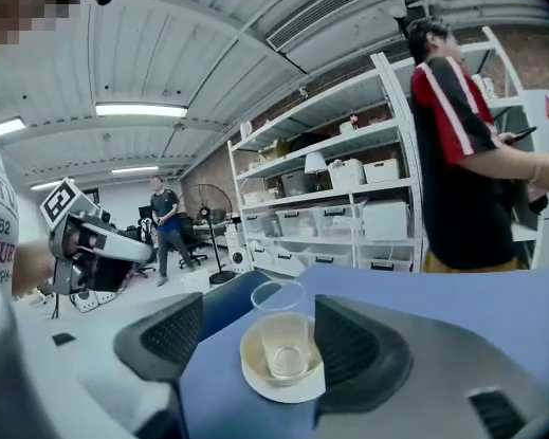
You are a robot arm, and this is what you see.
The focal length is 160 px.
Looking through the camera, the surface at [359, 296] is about 0.32 metres away.
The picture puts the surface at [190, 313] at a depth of 0.08 metres.
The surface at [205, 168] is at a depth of 3.78 metres.
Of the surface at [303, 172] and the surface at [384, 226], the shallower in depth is the surface at [384, 226].
